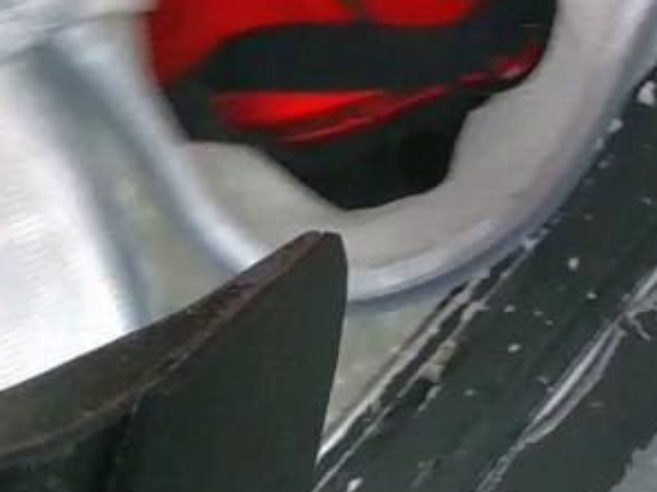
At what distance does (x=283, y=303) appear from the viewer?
12.4 centimetres

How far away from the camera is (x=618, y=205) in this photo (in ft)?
1.27

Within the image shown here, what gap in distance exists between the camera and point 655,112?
386 millimetres

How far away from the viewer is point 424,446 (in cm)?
38.1

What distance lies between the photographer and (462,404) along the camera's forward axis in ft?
1.25

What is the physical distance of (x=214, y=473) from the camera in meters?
0.10

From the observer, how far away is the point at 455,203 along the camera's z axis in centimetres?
28.3

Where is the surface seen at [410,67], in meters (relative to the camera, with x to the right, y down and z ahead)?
(0.025, -0.053, 0.289)

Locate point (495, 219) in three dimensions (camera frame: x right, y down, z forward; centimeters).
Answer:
(4.7, -0.7, 27.2)

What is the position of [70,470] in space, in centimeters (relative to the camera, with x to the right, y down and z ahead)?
(-1.7, 1.5, 7.5)

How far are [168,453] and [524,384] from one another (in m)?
0.31

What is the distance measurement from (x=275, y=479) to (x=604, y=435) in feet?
1.01

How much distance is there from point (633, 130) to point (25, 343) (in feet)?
0.81

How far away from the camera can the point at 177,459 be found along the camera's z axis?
0.09 meters

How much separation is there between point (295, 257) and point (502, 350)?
0.26 meters

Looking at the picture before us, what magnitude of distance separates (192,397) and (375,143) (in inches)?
7.96

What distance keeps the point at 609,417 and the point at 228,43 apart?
22.7 cm

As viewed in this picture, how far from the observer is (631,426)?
403 mm
